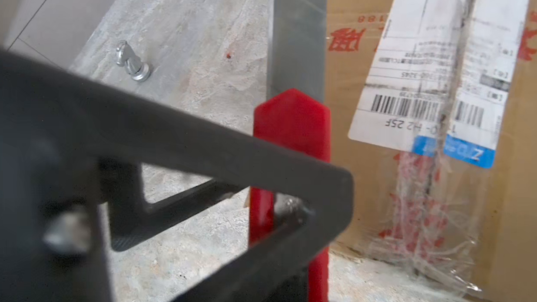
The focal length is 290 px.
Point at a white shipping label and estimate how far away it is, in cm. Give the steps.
Location: (403, 98)
Edges: (379, 43), (454, 63)
Size in pixels = √((454 - 379)² + (63 - 43)²) = 78 px
Actual size ≈ 4.8 cm
Distance = focal length × actual size / size in pixels = 290 × 4.8 / 78 = 17.8 cm
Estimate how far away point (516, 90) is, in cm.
16.0
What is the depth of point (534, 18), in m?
0.170
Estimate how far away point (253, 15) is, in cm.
41.4
